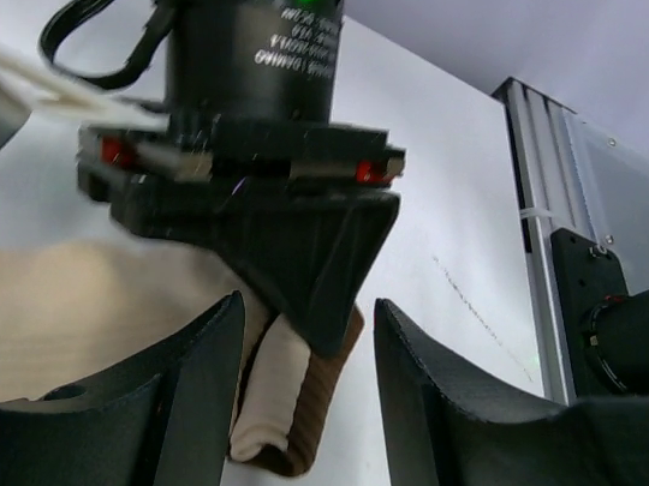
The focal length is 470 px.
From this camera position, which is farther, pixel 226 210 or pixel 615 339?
pixel 615 339

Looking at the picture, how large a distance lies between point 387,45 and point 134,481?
413 millimetres

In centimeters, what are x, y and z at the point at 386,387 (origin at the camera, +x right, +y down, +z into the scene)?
(1.6, 3.6, 11.7)

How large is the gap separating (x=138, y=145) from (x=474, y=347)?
0.228 m

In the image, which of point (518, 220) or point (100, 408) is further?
point (518, 220)

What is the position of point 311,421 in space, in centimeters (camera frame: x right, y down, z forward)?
(-0.5, 7.1, 18.5)

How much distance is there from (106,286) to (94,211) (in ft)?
0.124

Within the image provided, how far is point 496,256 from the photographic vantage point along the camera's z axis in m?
0.337

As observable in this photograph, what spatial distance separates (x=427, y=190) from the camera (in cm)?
33.8

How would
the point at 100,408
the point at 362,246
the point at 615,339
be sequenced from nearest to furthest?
the point at 100,408
the point at 362,246
the point at 615,339

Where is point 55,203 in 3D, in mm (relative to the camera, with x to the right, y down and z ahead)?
(-121, -18, 211)

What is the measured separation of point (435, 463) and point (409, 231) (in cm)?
24.9

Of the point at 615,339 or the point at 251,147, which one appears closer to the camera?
the point at 251,147

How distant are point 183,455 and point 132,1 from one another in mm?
297

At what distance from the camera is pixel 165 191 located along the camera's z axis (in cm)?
12.4

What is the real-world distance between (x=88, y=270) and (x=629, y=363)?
312 millimetres

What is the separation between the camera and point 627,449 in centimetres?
3.1

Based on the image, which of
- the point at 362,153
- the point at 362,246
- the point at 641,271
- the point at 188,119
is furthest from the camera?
the point at 641,271

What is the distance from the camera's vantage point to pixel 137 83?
10.44 inches

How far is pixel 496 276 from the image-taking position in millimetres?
326

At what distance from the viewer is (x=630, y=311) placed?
0.973 ft

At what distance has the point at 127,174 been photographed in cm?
12.3

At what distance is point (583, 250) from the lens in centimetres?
37.0
